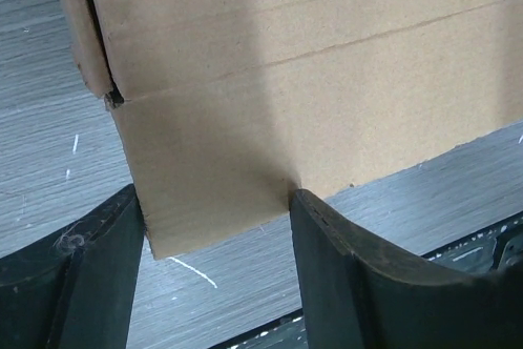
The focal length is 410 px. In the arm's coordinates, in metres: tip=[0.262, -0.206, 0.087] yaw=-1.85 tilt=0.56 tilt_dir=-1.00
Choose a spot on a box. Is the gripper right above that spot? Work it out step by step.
Box: at (277, 40)
Spot straight below the gripper: (214, 188)
Offset right in the image ≈ 0.015 m
Offset up in the image ≈ 0.055 m
Image right, in the arm's axes = (cos(yaw), sin(yaw)) = (cos(-1.85), sin(-1.85)) = (-0.276, -0.961)
Image up, in the arm's axes = (-sin(yaw), cos(yaw)) = (0.961, -0.276)
Move = offset right × image right + offset up × image up = 0.015 × (-0.276, -0.961) + 0.055 × (0.961, -0.276) = (0.049, -0.030) m
Target = tip + move = (0.262, -0.206) + (0.049, -0.030) = (0.311, -0.236) m
Distance to move = √(0.049² + (-0.030)²) = 0.057 m
Lined up (within 0.02 m)? 0.057 ≥ 0.02, so no
